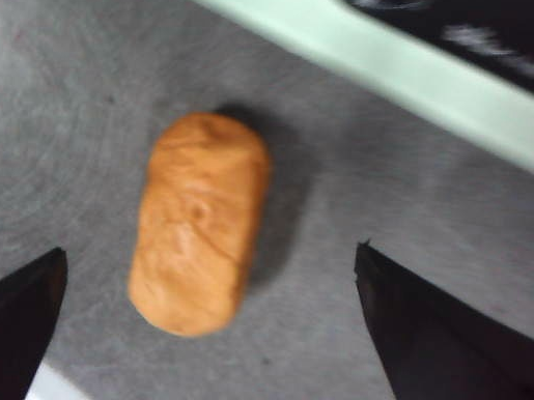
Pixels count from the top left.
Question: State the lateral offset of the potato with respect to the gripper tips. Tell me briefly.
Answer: Roughly 5 millimeters left.

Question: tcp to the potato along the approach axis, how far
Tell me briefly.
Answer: The potato: 54 millimeters.

